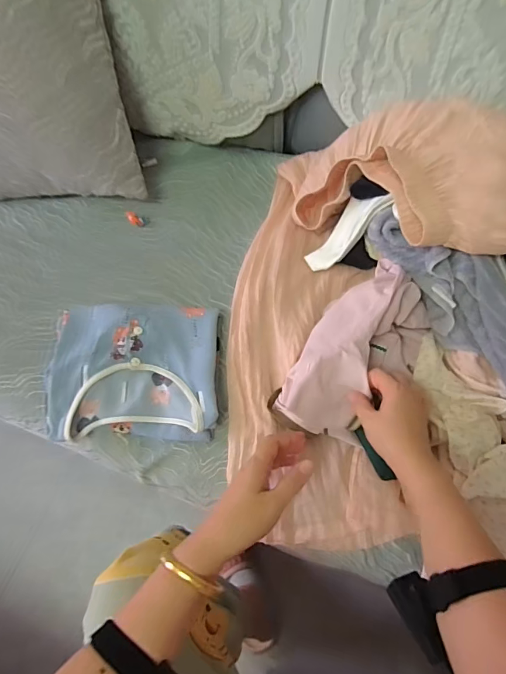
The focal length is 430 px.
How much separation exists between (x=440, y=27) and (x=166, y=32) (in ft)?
1.283

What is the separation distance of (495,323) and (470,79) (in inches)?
12.79

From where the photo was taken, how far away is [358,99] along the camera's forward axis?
0.640 meters

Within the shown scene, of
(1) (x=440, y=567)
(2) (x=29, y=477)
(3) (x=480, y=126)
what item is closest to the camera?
(1) (x=440, y=567)

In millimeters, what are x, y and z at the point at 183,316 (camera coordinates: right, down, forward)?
(-103, -30, 641)

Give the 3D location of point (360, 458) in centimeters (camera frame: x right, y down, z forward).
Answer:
(14.0, 15.9, 54.3)

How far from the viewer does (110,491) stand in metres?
1.025

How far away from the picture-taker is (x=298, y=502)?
1.761 feet

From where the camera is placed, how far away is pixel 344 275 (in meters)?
0.668

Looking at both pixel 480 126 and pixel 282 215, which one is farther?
pixel 282 215

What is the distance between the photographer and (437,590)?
1.137 ft

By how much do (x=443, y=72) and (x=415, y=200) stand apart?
19.8cm

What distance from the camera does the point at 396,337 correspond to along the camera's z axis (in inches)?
23.01

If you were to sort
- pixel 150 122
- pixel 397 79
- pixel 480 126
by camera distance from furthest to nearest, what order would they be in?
pixel 150 122
pixel 397 79
pixel 480 126

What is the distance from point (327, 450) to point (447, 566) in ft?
0.731

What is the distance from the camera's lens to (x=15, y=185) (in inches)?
31.34

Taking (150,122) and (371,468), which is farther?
(150,122)

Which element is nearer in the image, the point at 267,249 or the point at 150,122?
the point at 267,249

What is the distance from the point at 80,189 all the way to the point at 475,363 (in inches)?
26.62

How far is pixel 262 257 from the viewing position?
68.1cm

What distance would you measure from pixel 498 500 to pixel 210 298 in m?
0.487

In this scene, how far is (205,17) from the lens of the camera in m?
0.643

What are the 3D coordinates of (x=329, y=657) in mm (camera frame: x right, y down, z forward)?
(153, 644, 825)
